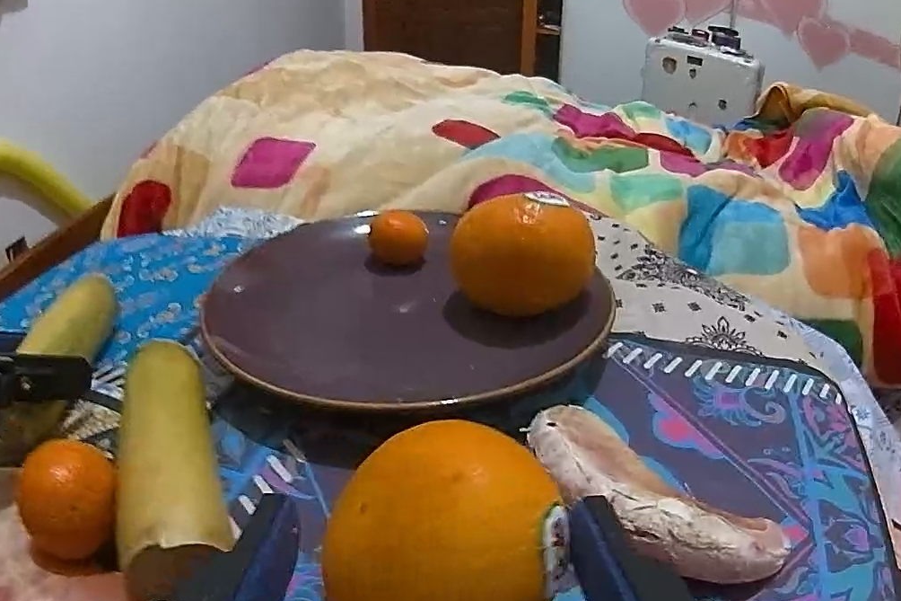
### Would a gripper starting at the right edge of the image have more or less risk of hitting the peeled pomelo segment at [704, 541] than one at the left edge?
more

### Pulled directly away from the camera, would the large orange at [520, 253] lead the way ahead of the peeled pomelo segment?
yes

### To close the gap between the peeled pomelo segment and the large orange at [520, 253] by moving only the peeled pomelo segment, which way should the arm slide it in the image, left or right?
left

### With a gradient filter shading the lower part of the frame, which of the peeled pomelo segment or the large orange at [520, 253] receives heavier shading?
the peeled pomelo segment

### Suppose the image is a map with north at the bottom. Is the large orange at [520, 253] north of the peeled pomelo segment?
no

